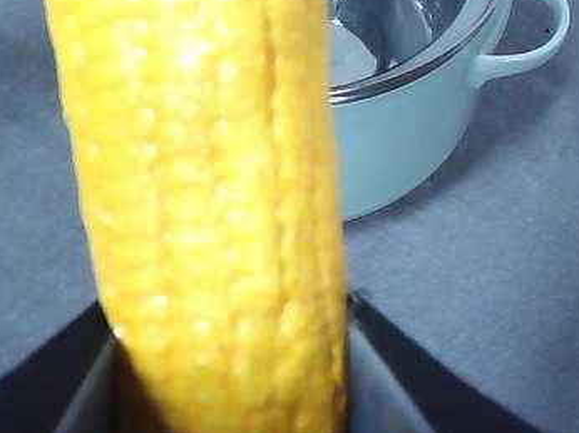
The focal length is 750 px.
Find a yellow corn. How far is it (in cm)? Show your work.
Position in the image: (203, 146)
Opposite edges: (77, 178), (337, 161)
Size in pixels = √((337 − 77)² + (178 − 161)²) = 261 px
Actual size ≈ 3.6 cm
Distance from the camera = focal length × actual size / size in pixels = 750 × 3.6 / 261 = 10.3 cm
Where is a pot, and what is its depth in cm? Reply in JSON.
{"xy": [437, 104], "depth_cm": 38.0}
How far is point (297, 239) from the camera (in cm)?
10.1
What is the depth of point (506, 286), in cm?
43.1
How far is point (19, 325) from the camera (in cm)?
43.1
